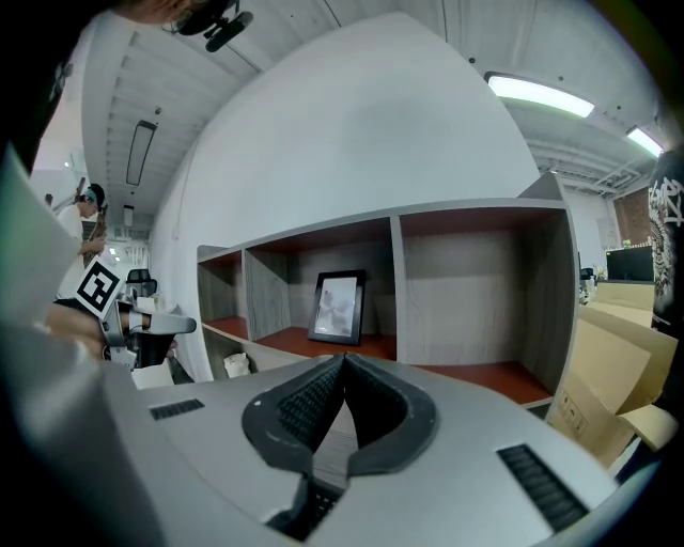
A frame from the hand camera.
Looking through the camera, pixel (410, 258) is about 30.6 cm away.
Looking through the camera, pixel (220, 188) is about 62.2 cm away.
Looking through the camera, pixel (425, 291) is about 29.5 cm away.
Looking through the camera, pixel (341, 340) is about 29.2 cm away.
Looking through the camera, pixel (330, 169) is about 37.8 cm away.
Looking through the camera, pixel (456, 245) is about 27.0 cm away.
